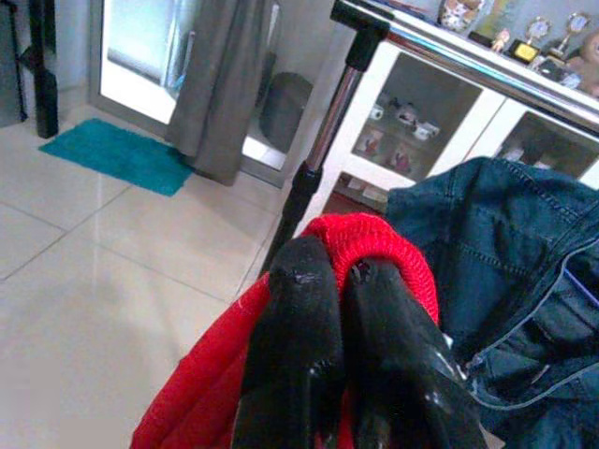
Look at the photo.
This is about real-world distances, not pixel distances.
| distance between the point at (406, 337) and the point at (359, 78) | 37 centimetres. |
| the point at (359, 78) depth (from camera) | 39 centimetres. |
| nearest pick (the point at (406, 337), the point at (504, 44)) | The point at (406, 337). |
| distance to the point at (487, 122) minus distance to the point at (533, 238) | 55 centimetres. |
| depth of the point at (219, 14) | 114 centimetres. |
